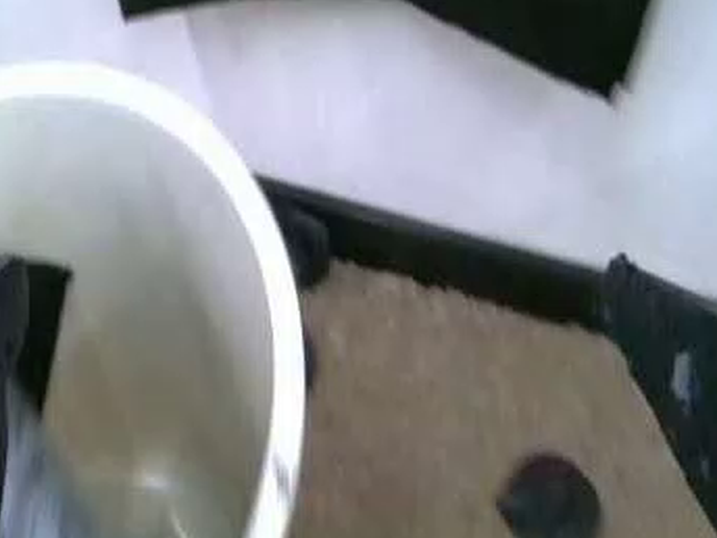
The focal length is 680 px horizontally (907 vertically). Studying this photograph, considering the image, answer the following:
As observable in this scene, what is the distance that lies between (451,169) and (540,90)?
0.267 ft

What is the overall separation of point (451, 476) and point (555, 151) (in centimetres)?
18.6

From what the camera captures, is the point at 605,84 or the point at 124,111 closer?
the point at 124,111

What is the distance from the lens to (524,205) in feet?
1.677

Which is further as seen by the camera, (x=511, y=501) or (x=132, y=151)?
(x=511, y=501)

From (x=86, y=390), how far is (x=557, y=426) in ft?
1.116

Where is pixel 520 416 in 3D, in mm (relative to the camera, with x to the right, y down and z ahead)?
(117, 82, 536)

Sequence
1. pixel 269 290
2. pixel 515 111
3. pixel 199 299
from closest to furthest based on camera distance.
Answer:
pixel 269 290 < pixel 199 299 < pixel 515 111

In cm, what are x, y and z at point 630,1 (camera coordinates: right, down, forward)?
(12.7, -9.6, 34.8)

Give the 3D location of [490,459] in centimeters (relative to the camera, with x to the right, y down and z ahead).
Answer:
(9.3, 10.4, 51.8)

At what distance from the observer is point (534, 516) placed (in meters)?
0.500

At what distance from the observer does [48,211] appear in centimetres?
33.4

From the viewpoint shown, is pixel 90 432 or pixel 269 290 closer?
pixel 269 290

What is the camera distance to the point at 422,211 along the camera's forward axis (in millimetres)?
544

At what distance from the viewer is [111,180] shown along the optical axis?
1.052 ft

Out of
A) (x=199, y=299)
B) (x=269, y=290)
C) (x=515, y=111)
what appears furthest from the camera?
(x=515, y=111)

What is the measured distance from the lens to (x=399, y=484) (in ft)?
1.667

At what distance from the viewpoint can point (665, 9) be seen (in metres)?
0.398

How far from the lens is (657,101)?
0.433 metres

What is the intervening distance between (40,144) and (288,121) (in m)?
0.234

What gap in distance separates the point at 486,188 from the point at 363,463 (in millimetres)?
176

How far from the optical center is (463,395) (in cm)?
54.2

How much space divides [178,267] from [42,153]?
0.264 feet
